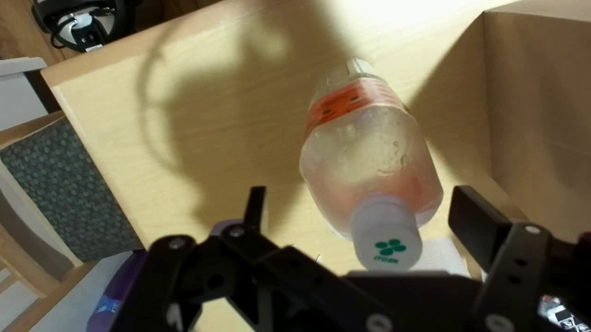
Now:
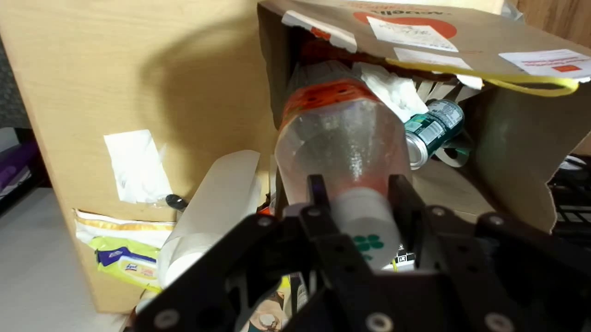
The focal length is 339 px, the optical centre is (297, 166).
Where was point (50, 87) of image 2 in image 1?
[171, 226]
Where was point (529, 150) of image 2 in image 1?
out of view
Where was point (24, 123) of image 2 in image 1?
[138, 245]
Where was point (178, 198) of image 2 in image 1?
hidden
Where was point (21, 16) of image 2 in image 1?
[124, 156]
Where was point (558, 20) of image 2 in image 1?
out of view
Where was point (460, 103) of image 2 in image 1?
out of view
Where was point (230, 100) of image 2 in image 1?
hidden
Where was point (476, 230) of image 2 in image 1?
on the gripper
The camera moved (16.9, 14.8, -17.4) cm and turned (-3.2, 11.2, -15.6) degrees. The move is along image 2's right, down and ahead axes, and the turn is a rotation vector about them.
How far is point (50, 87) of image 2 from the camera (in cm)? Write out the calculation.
Same point in image 1: (171, 226)
Lens distortion: small
Corrected for the turn = (171, 226) rotated by (3.2, -11.2, 15.6) degrees = (80, 163)
Parallax in y = 163 - 87 = 76 px
Pixels from centre = 163 - 166 = -3 px
Depth = (focal length · move down - pixels from centre · move ahead) / parallax = (339 · 14.8 - (-3) · (-17.4)) / 76 = (5017.2 - 52.2) / 76 = 4965 / 76 = 65.3 cm
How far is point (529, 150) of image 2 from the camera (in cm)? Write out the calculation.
Same point in image 1: out of view, so can't triangulate
Estimated depth ≈ 34.4 cm
